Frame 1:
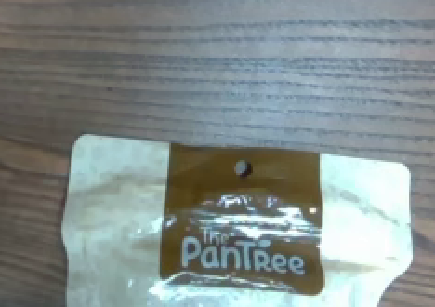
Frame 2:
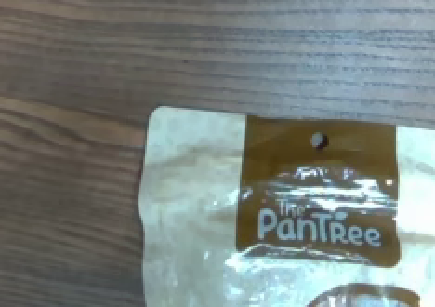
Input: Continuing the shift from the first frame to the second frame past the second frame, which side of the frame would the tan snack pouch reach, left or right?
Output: right
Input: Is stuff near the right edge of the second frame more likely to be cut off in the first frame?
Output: no
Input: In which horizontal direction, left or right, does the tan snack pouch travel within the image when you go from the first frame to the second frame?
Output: right
